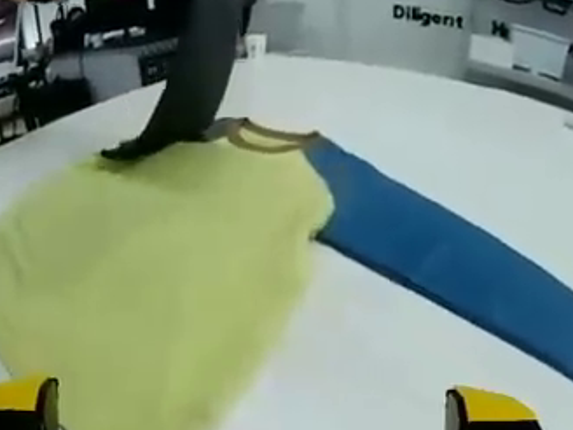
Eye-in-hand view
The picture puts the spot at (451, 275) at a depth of 27.6 cm.
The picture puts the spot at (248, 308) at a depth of 24.7 cm.
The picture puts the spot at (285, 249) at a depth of 29.7 cm.
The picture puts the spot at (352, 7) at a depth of 245.5 cm.
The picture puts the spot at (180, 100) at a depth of 38.9 cm.
